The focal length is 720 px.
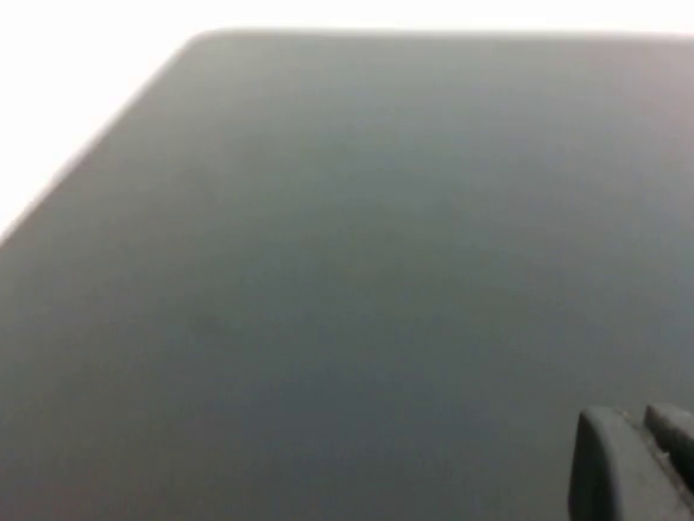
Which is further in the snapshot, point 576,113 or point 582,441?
point 576,113

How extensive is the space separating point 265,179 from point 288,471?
0.163m

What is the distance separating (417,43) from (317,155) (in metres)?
0.223

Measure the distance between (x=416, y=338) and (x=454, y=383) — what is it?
0.83 inches

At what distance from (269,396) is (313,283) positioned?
0.054 meters

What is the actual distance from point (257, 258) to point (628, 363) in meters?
0.126

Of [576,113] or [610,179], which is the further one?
[576,113]

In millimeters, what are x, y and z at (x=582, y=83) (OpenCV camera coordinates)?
(143, -107, 442)

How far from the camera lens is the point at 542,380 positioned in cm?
19.6

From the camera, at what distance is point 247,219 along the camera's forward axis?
0.917ft

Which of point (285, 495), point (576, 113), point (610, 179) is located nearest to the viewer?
point (285, 495)

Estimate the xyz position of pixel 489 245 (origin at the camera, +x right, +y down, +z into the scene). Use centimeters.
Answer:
(5.0, -0.5, 25.4)

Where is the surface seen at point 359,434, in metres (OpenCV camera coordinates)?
(0.003, 0.044, 0.183)

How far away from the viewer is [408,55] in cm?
49.3

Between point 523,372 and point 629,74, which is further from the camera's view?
point 629,74

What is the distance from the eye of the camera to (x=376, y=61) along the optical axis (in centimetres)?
47.8

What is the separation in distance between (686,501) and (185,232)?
8.53 inches

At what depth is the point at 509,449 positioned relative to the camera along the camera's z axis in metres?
0.177

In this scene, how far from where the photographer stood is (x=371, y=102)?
1.319 feet

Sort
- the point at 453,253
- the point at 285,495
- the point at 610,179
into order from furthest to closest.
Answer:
1. the point at 610,179
2. the point at 453,253
3. the point at 285,495

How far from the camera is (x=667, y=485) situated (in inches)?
3.41

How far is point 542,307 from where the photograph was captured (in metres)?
0.221

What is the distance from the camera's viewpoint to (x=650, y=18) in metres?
0.549
